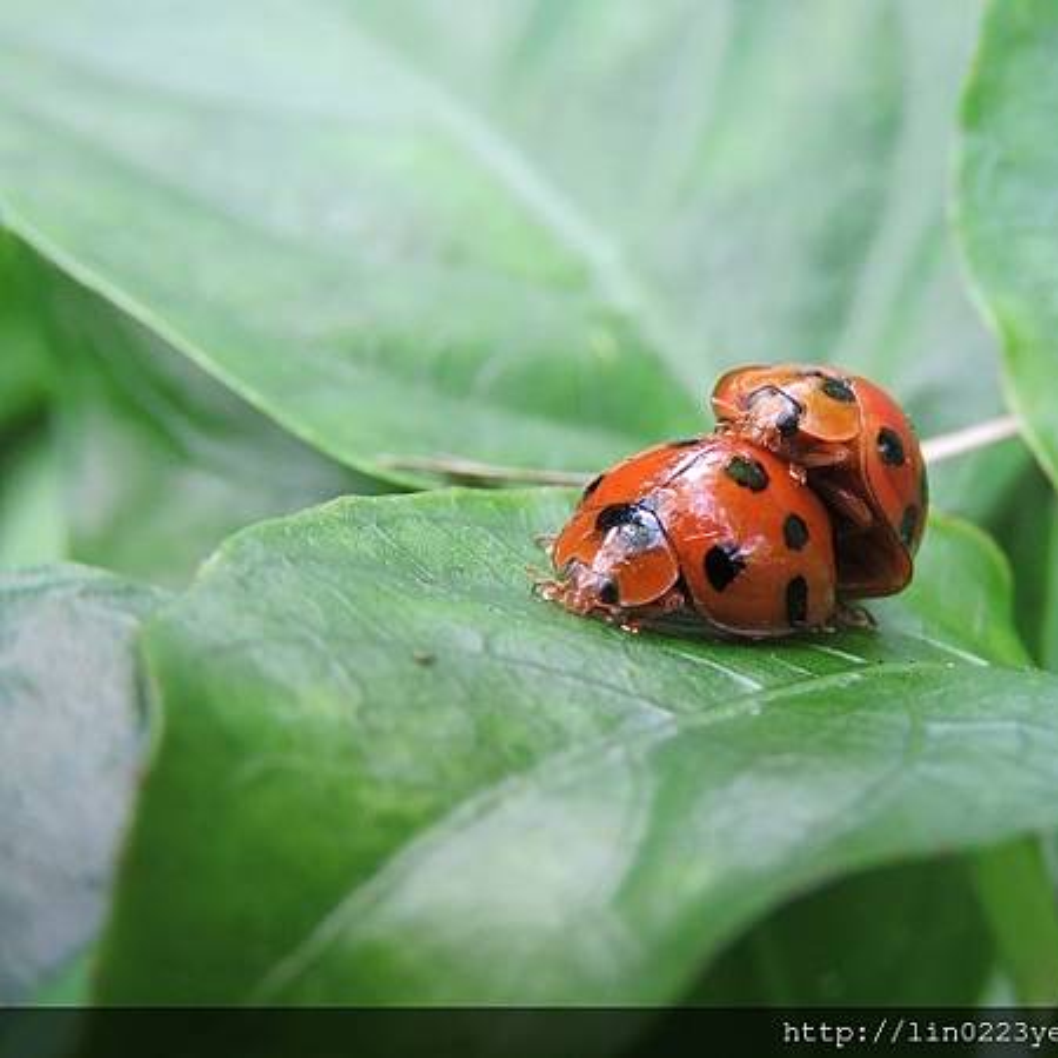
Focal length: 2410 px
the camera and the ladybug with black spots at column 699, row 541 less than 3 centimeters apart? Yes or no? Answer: No.
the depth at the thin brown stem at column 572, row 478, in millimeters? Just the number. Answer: 70
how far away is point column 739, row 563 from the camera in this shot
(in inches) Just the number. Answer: 2.4
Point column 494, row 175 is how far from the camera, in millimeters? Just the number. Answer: 80
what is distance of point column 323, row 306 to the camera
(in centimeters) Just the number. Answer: 7.4
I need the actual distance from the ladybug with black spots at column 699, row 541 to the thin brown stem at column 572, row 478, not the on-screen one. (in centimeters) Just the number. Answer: 1.1
